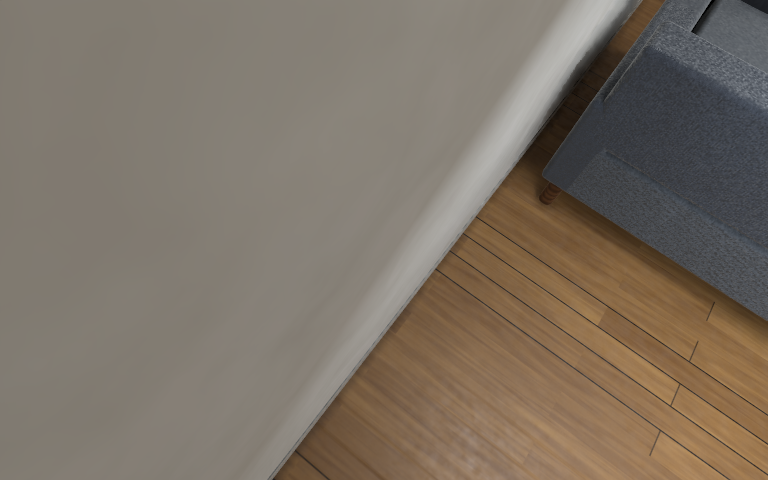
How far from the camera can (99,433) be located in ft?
1.356

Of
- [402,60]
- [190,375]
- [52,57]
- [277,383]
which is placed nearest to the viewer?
[52,57]

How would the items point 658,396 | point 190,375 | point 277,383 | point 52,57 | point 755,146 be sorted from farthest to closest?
point 658,396 > point 755,146 > point 277,383 > point 190,375 > point 52,57

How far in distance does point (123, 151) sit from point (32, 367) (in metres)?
0.148

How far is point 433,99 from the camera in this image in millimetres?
643

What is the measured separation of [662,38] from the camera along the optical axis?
1730 mm

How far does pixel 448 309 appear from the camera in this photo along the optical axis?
2.337 meters

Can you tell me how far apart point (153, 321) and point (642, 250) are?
2.725 meters

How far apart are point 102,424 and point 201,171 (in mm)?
251

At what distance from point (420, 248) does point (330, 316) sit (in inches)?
23.22

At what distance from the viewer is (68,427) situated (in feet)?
1.194

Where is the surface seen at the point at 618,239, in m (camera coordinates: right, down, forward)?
(1.261, -0.003, 2.623)

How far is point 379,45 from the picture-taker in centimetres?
41.3

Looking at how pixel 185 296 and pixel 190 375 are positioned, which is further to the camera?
pixel 190 375

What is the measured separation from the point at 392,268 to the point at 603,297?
5.375 feet

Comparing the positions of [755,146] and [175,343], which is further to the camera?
[755,146]

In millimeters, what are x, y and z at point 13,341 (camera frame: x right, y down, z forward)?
(-198, 54, 261)

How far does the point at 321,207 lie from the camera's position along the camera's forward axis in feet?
1.753

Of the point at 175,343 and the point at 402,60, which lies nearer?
the point at 175,343

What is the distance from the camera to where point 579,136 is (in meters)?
2.140

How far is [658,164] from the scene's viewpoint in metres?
1.998

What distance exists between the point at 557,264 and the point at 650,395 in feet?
2.395

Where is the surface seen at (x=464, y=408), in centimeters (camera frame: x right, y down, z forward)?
(35.3, 73.9, 214.0)
